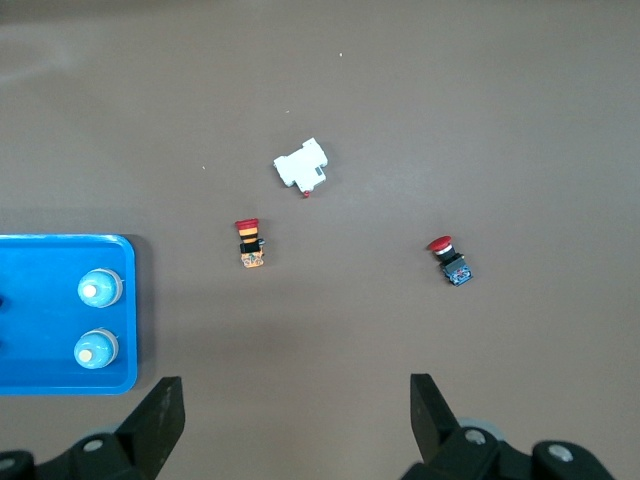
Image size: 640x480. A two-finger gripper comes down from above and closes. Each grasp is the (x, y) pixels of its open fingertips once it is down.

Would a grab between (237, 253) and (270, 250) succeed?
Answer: Yes

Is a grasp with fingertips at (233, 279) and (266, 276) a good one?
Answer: No

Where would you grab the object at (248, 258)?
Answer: [[236, 245], [270, 240]]

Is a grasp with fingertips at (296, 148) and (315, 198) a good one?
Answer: Yes

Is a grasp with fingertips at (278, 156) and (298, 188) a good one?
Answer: No

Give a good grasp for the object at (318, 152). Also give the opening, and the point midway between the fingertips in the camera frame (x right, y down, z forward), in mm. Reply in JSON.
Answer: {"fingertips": [[278, 179], [331, 162]], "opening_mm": 90, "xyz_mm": [-28, -115, 634]}

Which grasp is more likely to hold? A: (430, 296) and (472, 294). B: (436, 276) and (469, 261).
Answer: B

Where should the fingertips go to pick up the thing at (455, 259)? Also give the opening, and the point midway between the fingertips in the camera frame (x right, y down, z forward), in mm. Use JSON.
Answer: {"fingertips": [[433, 268], [463, 251]], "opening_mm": 56, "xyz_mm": [209, 31, 640]}

